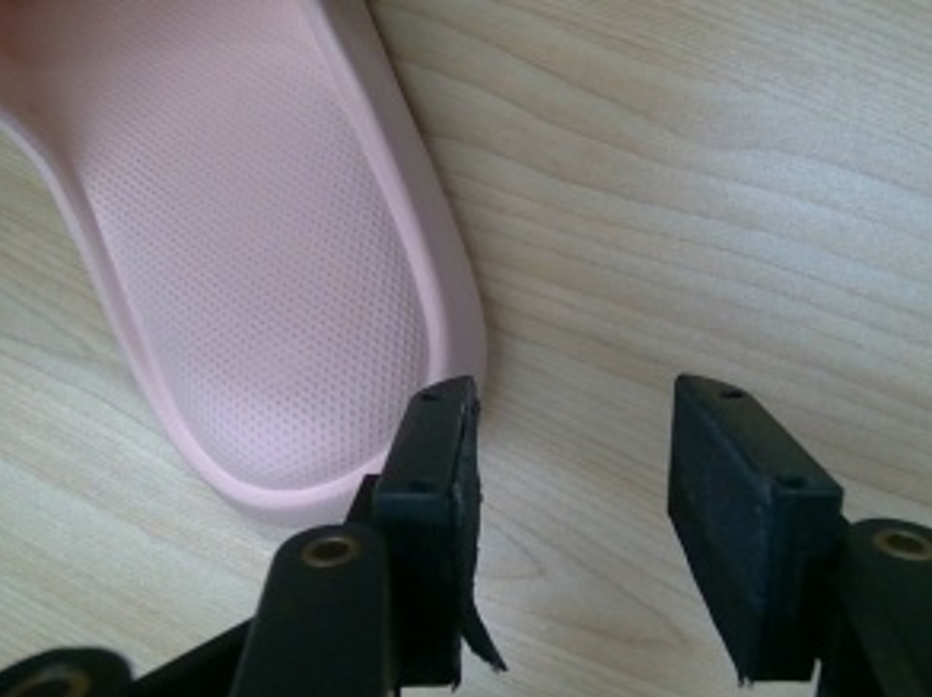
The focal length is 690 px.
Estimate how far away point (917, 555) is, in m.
0.068
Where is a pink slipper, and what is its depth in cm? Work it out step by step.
Location: (208, 119)
Opposite edges: (86, 263), (377, 41)
Apparent size = sqrt((377 - 86)^2 + (263 - 41)^2) = 366 px
Real size ≈ 9.2 cm
Depth = focal length * real size / apparent size = 690 * 9.2 / 366 = 17.3 cm
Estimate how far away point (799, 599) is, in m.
0.073
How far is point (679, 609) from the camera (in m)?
0.178
